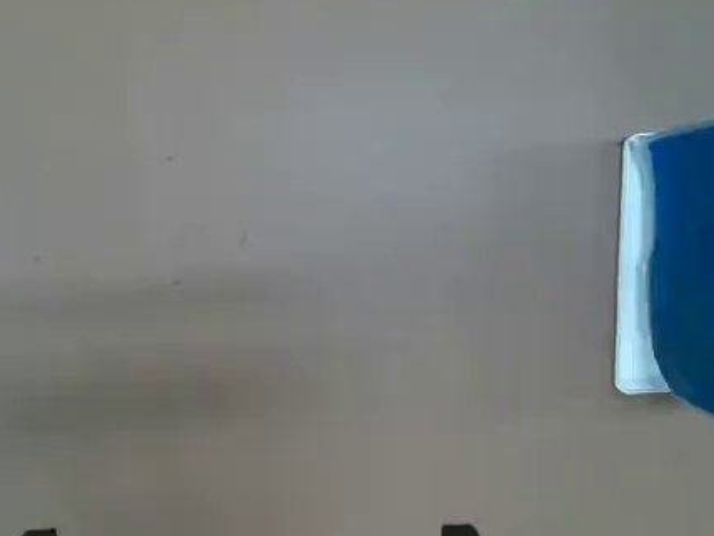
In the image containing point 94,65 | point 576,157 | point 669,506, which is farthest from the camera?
point 669,506

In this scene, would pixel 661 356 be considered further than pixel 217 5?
Yes

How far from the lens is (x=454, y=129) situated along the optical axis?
0.594m

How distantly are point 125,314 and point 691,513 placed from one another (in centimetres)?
58.2

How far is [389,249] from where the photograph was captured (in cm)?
59.9

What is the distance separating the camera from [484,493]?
2.073 ft

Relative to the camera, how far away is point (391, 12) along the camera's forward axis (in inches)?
22.77

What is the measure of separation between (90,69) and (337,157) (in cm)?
23.2

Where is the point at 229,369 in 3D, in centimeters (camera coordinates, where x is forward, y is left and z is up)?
(59.7, 12.1, -9.6)

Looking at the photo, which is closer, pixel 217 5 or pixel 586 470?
pixel 217 5

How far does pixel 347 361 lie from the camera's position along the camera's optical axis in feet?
1.989

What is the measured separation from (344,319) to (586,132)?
273 mm

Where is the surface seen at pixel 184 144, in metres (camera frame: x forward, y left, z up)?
(0.572, 0.155, 0.110)

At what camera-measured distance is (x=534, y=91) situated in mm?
597

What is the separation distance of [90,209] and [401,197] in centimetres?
28.2

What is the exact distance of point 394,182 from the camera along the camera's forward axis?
0.593 m

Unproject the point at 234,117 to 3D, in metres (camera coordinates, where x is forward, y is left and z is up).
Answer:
(0.574, 0.110, 0.133)

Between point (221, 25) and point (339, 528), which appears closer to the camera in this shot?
point (221, 25)

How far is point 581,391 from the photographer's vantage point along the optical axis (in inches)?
24.79

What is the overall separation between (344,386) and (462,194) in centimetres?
20.8

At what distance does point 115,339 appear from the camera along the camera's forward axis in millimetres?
584

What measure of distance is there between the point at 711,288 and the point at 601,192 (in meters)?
0.129

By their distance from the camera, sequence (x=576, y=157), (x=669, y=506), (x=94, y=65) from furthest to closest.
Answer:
(x=669, y=506), (x=576, y=157), (x=94, y=65)
